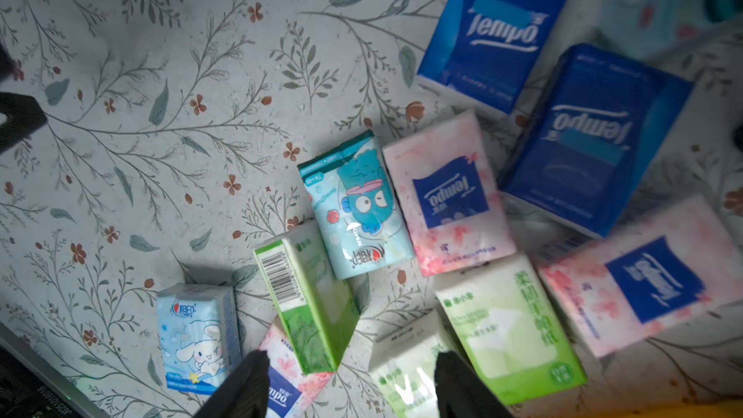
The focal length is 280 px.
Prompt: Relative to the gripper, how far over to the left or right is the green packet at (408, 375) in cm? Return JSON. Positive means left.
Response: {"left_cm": -3.2}

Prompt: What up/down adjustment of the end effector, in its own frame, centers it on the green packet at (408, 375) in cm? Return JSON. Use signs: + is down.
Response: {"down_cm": 7.3}

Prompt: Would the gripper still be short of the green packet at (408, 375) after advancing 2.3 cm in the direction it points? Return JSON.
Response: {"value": true}

